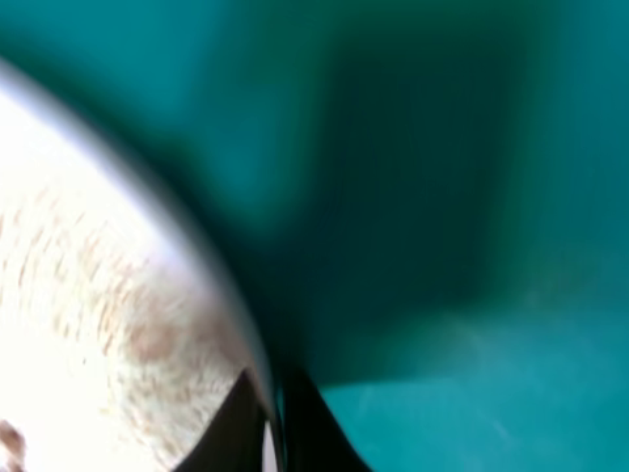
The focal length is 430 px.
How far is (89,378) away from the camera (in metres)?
0.095

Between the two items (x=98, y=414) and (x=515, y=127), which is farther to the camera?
(x=98, y=414)

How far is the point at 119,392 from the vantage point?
0.096 metres

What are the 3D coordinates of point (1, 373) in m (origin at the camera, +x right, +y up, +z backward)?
(-0.076, -0.033, -0.096)

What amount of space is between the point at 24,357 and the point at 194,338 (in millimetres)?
43

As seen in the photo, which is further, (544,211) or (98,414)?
(98,414)

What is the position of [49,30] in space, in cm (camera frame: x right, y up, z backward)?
(-4.9, 3.8, -7.5)

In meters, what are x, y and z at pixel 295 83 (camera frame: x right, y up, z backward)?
(-0.003, 0.026, -0.073)

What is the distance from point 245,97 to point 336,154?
19 millimetres

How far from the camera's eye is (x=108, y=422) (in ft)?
0.328

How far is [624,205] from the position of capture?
0.072 m

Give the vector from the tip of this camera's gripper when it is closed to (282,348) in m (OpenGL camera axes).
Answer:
(0.002, 0.009, 0.000)

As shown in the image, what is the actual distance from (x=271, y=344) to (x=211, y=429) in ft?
0.102

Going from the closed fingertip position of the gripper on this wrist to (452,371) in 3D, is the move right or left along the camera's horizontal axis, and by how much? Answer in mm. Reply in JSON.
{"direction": "right", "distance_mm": 38}

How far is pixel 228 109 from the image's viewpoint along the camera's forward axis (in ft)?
0.251

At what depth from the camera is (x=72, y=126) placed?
77 millimetres

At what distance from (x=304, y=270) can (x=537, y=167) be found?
4.5 cm

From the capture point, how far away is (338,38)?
0.069 metres

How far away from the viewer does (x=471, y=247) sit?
0.260 feet

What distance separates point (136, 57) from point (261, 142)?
0.028m

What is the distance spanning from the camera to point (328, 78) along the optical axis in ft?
0.235

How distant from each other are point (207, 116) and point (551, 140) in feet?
0.190

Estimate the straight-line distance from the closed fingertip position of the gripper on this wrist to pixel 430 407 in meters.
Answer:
0.035
